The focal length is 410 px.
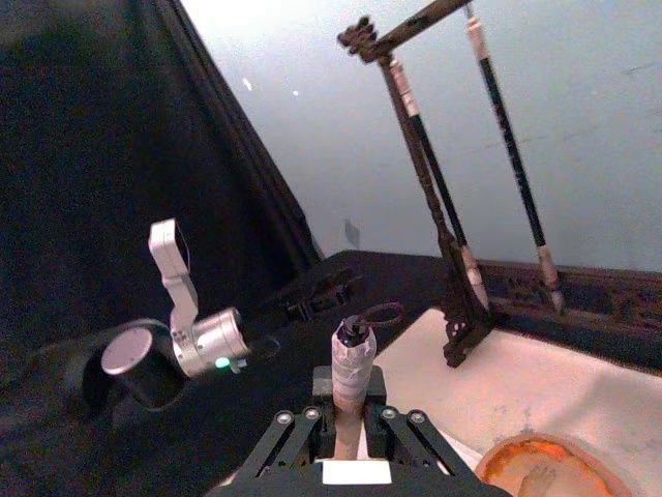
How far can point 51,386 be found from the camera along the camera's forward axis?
0.432 metres

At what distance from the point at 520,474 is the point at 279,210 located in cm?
86.8

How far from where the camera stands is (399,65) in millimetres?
358

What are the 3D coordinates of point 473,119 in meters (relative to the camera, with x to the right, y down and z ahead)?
(0.188, -0.168, 0.527)

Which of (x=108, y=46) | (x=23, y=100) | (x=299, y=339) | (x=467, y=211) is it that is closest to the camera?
(x=467, y=211)

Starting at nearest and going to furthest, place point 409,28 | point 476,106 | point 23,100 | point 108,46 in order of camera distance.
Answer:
point 409,28 → point 476,106 → point 23,100 → point 108,46

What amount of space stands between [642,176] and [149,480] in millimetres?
680

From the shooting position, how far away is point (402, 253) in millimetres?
822

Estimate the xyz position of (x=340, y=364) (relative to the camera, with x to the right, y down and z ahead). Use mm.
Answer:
(4, 37, 130)

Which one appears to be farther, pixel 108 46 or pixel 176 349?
pixel 108 46

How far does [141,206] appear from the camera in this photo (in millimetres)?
924

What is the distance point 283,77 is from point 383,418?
799 mm

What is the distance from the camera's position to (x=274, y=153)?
3.398 ft

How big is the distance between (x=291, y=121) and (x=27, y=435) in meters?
0.702

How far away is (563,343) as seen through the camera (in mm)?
412

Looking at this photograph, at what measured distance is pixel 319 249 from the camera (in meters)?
1.132

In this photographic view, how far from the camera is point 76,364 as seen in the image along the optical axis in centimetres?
44.8

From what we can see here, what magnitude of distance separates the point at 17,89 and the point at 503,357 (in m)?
0.999

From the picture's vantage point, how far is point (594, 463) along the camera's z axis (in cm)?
28.1

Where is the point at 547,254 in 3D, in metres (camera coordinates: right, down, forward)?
(0.181, 0.004, 0.334)

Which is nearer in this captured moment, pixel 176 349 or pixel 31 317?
pixel 176 349

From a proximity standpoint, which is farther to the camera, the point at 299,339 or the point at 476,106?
the point at 299,339

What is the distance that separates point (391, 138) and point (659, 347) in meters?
0.452
